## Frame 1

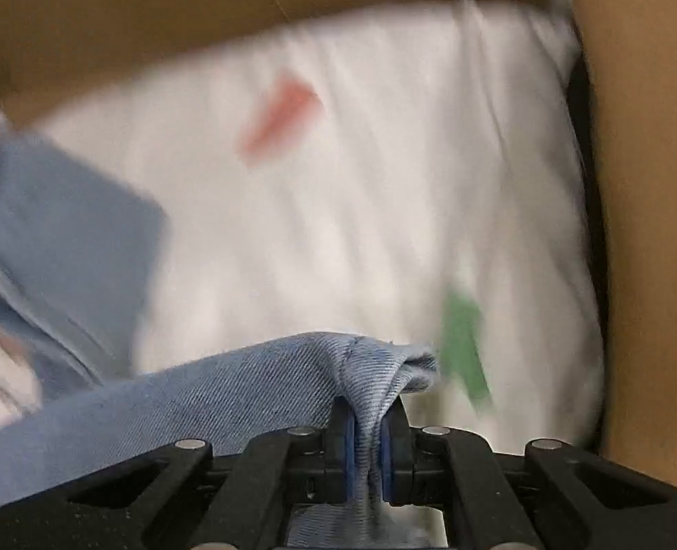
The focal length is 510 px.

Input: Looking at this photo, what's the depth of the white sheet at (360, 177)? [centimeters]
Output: 31.4
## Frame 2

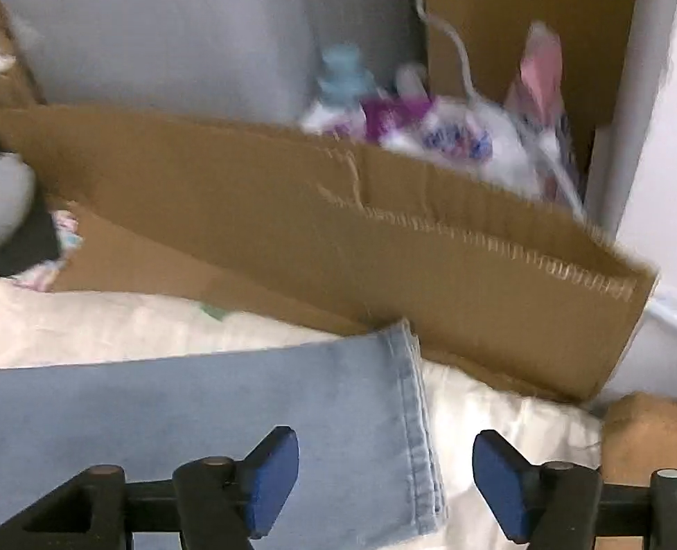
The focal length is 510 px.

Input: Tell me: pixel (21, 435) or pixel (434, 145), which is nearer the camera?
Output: pixel (434, 145)
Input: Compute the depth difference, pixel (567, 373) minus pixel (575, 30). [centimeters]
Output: -8.7
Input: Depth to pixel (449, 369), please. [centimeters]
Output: 47.0
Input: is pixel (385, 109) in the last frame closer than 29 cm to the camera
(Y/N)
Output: N
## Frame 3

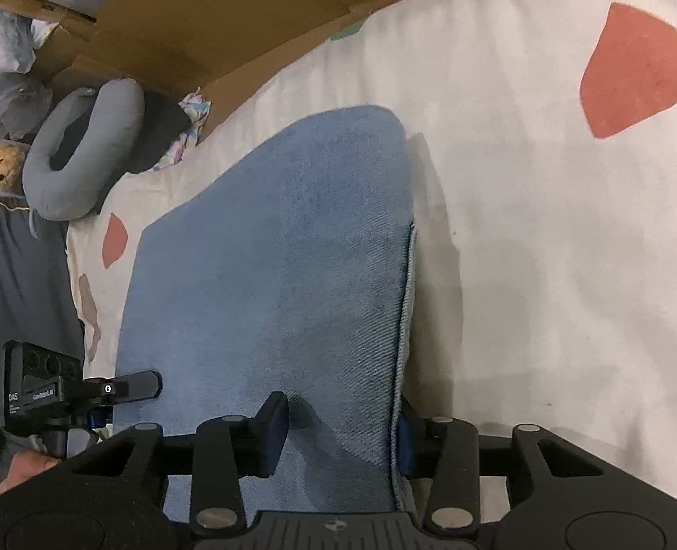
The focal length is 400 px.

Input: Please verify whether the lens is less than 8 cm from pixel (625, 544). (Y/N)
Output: Y
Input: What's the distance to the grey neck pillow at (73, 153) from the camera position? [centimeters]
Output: 52.2
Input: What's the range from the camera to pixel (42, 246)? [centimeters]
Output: 57.3
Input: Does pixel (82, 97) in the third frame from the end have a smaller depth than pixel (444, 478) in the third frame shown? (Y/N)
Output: N
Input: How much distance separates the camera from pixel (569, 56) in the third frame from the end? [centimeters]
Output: 30.9
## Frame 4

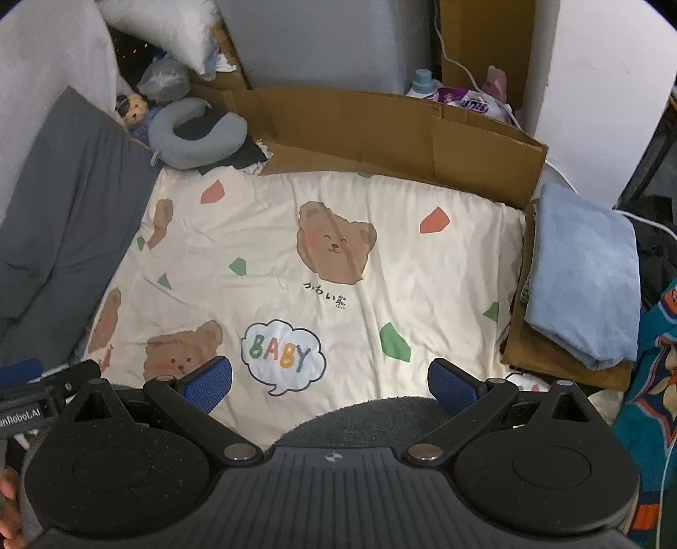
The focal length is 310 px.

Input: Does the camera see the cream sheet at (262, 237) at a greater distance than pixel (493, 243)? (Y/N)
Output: Y
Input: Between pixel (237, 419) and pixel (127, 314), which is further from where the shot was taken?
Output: pixel (127, 314)
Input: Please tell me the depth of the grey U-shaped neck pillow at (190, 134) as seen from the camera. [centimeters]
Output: 73.3
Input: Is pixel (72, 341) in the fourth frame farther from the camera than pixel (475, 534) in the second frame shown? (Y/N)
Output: Y
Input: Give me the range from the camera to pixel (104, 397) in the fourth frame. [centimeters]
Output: 6.6
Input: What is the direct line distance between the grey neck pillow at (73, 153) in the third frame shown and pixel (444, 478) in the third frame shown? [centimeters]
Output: 68.3
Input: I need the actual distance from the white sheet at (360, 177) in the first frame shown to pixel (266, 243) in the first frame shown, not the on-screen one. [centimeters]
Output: 7.2
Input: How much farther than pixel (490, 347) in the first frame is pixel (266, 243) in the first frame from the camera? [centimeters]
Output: 9.2
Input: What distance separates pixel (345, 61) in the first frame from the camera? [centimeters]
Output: 38.2
